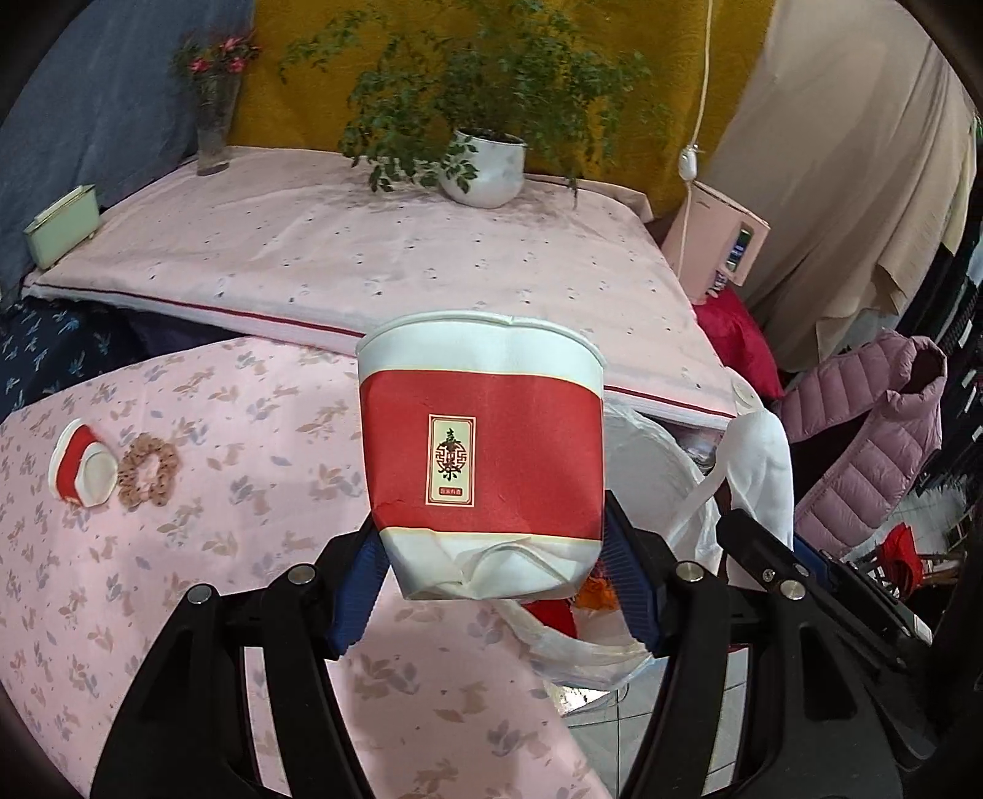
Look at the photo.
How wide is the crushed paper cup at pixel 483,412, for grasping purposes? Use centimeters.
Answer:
around 7.2 cm
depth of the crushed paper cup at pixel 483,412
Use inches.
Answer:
around 4.3 in
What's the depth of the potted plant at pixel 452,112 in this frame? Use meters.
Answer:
around 0.547 m
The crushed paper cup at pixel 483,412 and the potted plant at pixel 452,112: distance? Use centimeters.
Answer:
around 69.2 cm
